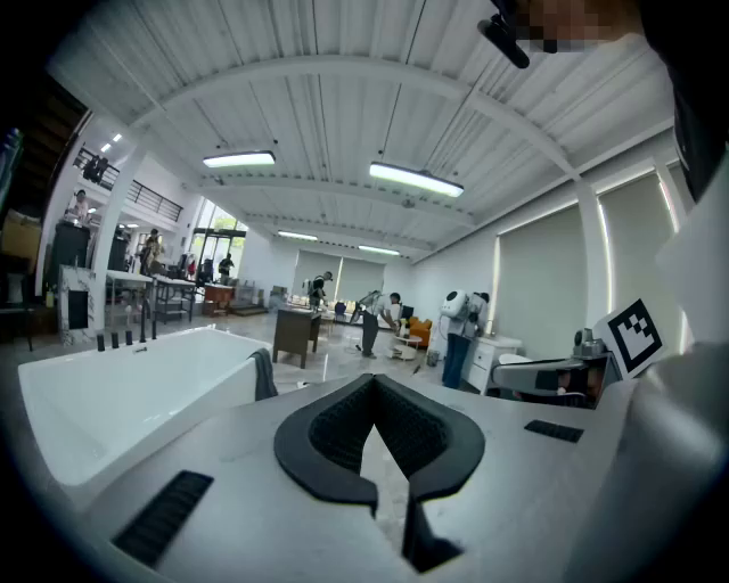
From where the picture was taken, point [510, 200] is about 2.00 meters away.
Behind point [510, 325], at a greater camera distance, sits point [426, 198], by 0.51 meters.
The distance between the lens and point [463, 223] is 2.84 meters.
From where the picture was taken, point [368, 367] is about 2.67 meters away.
In the depth comparison of point [517, 306] and point [303, 212], the closer one is point [517, 306].
